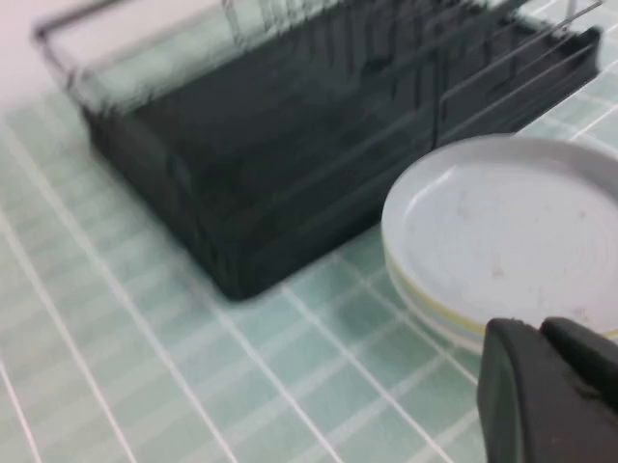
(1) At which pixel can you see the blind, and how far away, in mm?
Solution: not in this picture
(2) Can you see the plate? Yes or no?
Solution: yes
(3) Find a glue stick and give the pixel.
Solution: no glue stick visible
